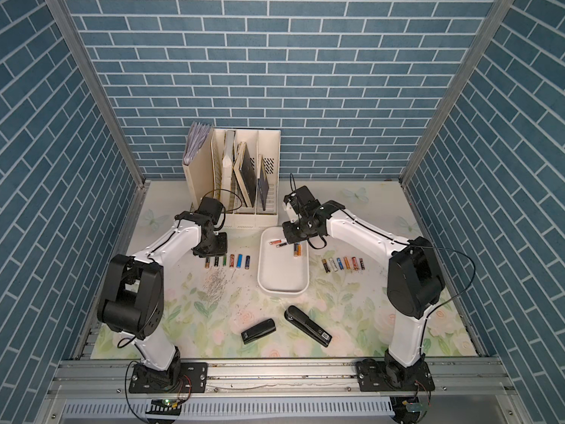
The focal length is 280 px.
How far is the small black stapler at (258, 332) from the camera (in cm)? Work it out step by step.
Real span ≈ 10.6 cm
Edge pixels: (242, 340), (275, 323)
Span in the image = √((275 − 242)² + (340 − 323)²) = 37 px
Depth = focal length × real span / span in the image = 280 × 10.6 / 37 = 80.2 cm
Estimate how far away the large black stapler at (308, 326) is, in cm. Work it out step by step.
Real span ≈ 15.8 cm
Edge pixels: (285, 309), (331, 344)
Span in the image = √((331 − 285)² + (344 − 309)²) = 58 px
Depth = focal length × real span / span in the image = 280 × 15.8 / 58 = 76.3 cm
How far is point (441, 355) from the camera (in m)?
0.801
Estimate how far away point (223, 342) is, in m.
0.814
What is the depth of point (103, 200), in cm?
99.5
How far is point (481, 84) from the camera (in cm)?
84.4
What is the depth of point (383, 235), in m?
0.560
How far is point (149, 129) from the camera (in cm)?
107.2
